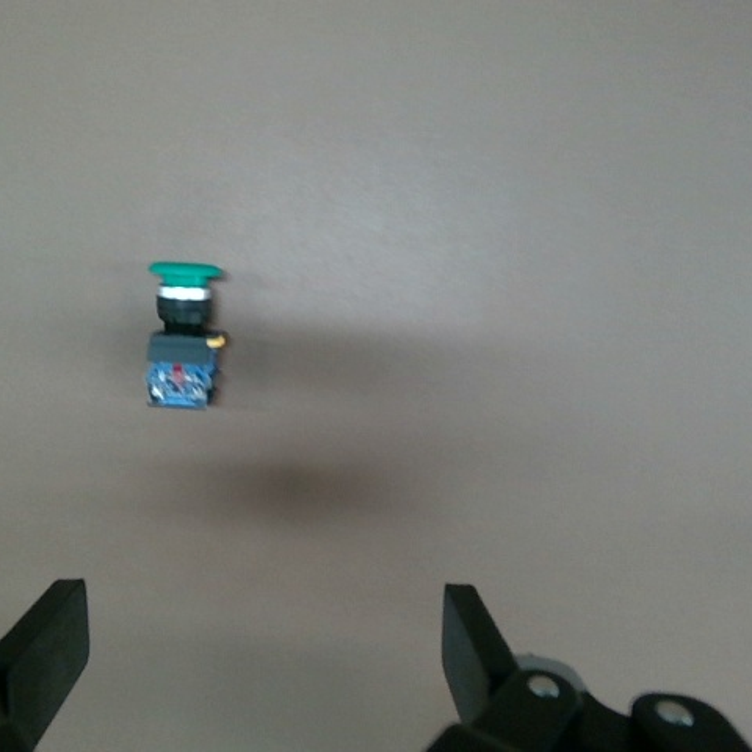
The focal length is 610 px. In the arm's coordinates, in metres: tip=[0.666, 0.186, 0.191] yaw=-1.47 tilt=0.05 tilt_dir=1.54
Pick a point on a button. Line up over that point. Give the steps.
Button: at (182, 337)
Spot straight below the gripper: (305, 441)
Error right in the image ≈ -0.065 m
Error up in the image ≈ 0.064 m
Image right, in the arm's axes = (cos(yaw), sin(yaw)) = (cos(-1.47), sin(-1.47)) = (0.101, -0.995)
Image up, in the arm's axes = (-sin(yaw), cos(yaw)) = (0.995, 0.101)
Move = error right * image right + error up * image up = -0.065 * (0.101, -0.995) + 0.064 * (0.995, 0.101) = (0.057, 0.071) m
New position = tip + move = (0.666, 0.186) + (0.057, 0.071) = (0.723, 0.257) m
Distance to move = sqrt(0.057^2 + 0.071^2) = 0.091 m
Lined up before the move (within 0.02 m)? 0.091 >= 0.02, so no
